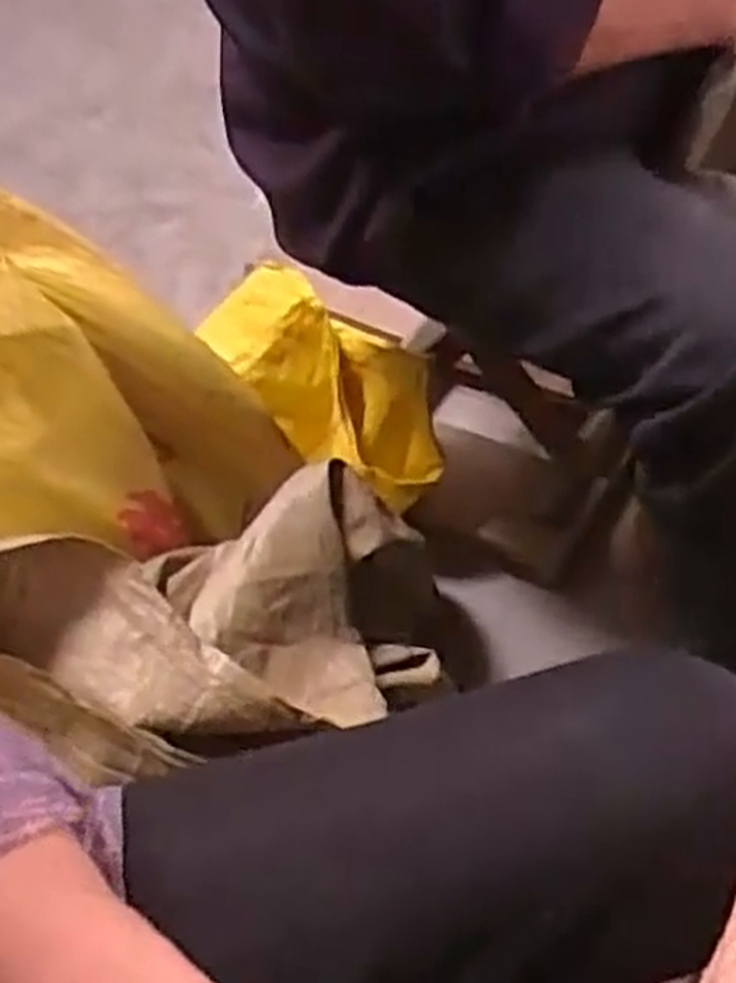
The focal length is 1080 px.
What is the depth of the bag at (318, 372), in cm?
103.3
